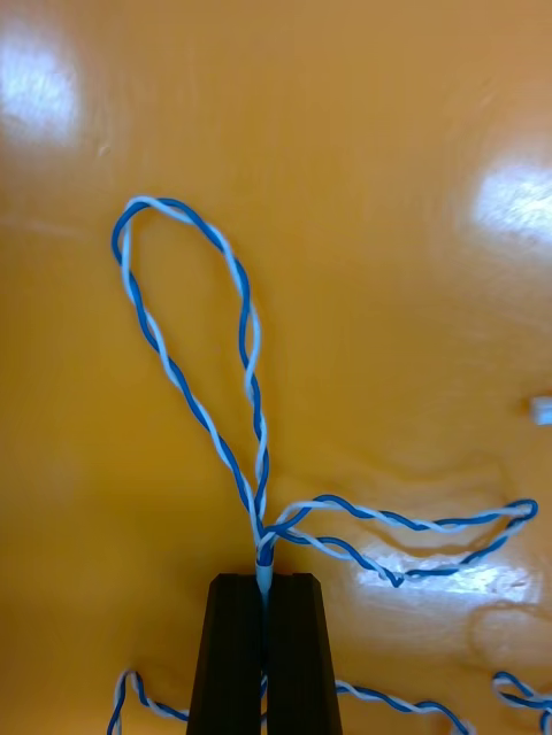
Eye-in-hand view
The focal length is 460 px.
nearer item, pixel column 374, row 496 vs pixel column 137, row 32 - Pixel column 137, row 32
nearer item, pixel column 101, row 200 vs pixel column 343, row 705 - Pixel column 101, row 200
nearer item, pixel column 383, row 592 vs pixel column 114, row 229 - Pixel column 114, row 229
depth at pixel column 317, row 2 - 7.0 cm
point-to-point distance pixel column 114, row 229–pixel column 374, row 496 - 7.5 cm
3D distance between pixel column 343, row 705 and pixel column 137, row 32 - 15.6 cm
